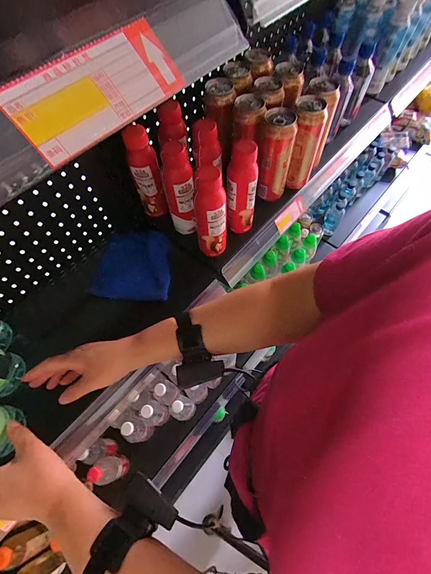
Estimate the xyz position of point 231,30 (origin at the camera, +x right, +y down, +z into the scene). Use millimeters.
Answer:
(11, -174, 193)

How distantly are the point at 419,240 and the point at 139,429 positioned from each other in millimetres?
812

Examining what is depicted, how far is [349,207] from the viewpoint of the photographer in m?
1.237

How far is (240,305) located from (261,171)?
0.951 feet

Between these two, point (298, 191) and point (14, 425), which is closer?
point (14, 425)

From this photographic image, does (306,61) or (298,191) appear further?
(306,61)

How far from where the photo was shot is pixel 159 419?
821mm

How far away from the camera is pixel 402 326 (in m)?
0.204

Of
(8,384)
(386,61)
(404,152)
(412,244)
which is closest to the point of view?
(412,244)

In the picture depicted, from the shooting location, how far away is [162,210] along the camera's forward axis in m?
0.571

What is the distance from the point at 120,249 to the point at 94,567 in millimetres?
430

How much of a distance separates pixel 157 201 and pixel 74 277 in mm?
225

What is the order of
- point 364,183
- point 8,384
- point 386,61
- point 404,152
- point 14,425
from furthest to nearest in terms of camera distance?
point 404,152
point 364,183
point 386,61
point 8,384
point 14,425

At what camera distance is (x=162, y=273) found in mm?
519

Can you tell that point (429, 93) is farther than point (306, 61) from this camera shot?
Yes

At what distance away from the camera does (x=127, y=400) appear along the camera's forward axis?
468mm

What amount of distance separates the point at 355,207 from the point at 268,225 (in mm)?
876

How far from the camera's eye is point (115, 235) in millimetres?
589

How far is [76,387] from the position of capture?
0.398 metres

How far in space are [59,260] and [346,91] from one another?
0.657 meters

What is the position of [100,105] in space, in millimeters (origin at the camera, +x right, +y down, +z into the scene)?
(-61, -97, 152)

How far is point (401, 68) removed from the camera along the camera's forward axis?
0.742m

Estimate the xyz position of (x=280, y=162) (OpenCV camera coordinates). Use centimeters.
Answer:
(11.8, -22.7, 51.6)
